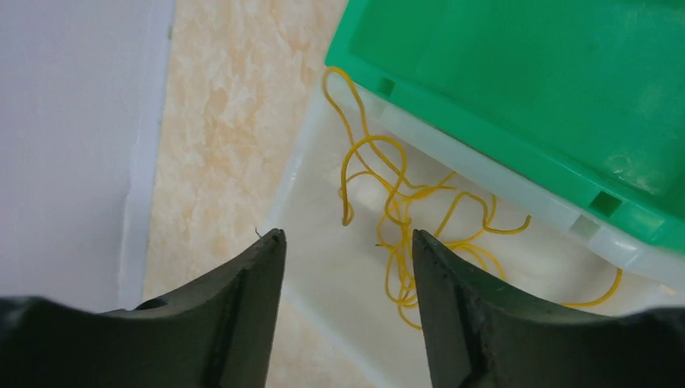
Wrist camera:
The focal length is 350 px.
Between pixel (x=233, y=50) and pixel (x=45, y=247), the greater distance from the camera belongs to pixel (x=45, y=247).
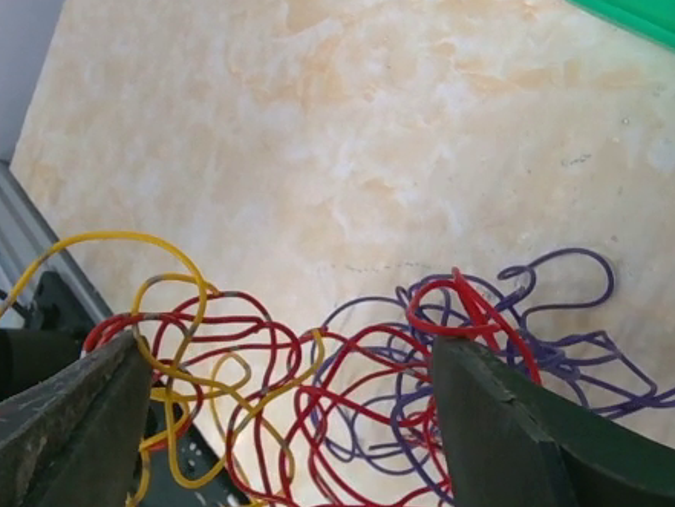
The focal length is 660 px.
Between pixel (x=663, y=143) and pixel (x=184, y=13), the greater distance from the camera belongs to pixel (x=184, y=13).
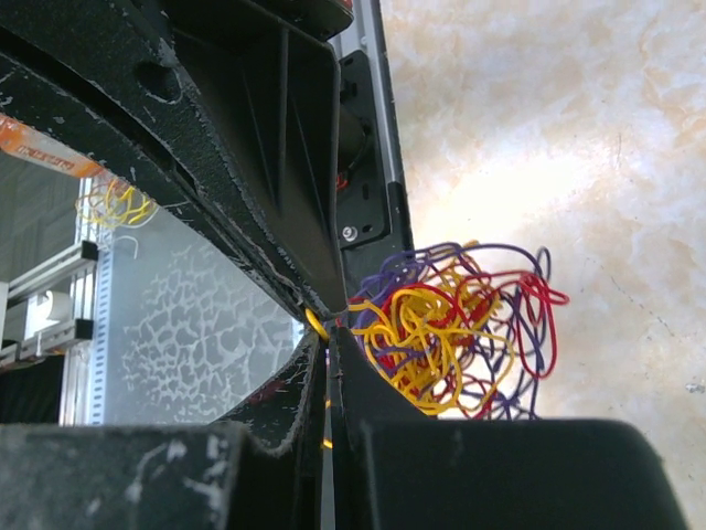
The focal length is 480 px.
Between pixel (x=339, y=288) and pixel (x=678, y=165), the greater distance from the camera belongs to pixel (x=678, y=165).
